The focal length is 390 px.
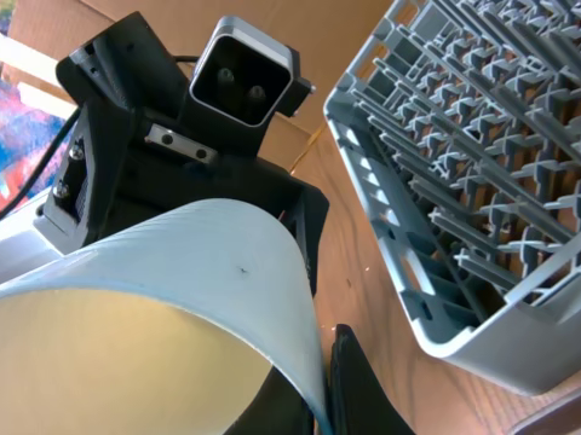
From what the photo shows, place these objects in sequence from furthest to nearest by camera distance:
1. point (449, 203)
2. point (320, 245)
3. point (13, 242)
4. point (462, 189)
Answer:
point (320, 245), point (462, 189), point (449, 203), point (13, 242)

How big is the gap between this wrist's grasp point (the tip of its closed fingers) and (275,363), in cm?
3.3

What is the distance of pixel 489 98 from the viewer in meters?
0.42

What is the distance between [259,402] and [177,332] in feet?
0.25

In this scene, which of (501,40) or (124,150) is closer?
(124,150)

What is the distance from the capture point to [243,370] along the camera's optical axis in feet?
0.41

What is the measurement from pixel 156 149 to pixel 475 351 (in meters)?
0.23

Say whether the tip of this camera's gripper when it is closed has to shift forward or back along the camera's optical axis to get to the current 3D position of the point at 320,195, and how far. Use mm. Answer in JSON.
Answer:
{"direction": "forward", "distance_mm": 146}

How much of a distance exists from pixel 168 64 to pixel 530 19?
38.4cm

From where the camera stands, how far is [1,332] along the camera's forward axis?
0.10 metres

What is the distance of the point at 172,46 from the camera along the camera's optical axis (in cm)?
75.5

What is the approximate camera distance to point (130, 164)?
0.741 ft

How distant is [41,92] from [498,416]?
0.92 m

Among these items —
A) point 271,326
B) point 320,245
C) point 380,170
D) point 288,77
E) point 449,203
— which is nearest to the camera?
point 271,326

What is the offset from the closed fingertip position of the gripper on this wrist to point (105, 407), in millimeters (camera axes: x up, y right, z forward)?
(-19, -58, 18)

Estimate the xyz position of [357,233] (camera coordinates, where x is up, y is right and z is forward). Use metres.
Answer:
(-0.024, 0.102, 0.584)

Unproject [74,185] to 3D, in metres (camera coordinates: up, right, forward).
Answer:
(0.016, -0.105, 0.199)

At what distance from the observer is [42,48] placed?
0.76 meters

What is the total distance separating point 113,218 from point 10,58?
756 mm

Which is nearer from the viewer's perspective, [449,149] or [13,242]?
[13,242]

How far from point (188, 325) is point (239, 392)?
0.03 metres

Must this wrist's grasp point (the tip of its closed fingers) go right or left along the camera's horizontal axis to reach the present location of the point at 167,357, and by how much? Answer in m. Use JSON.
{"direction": "left", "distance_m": 0.045}

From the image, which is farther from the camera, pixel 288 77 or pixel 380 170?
pixel 380 170

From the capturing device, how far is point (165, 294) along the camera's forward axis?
0.07 m

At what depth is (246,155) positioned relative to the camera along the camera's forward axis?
237 millimetres

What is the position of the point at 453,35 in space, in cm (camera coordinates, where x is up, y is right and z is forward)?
(26.1, 23.3, 54.3)

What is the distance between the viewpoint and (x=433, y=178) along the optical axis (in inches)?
16.33
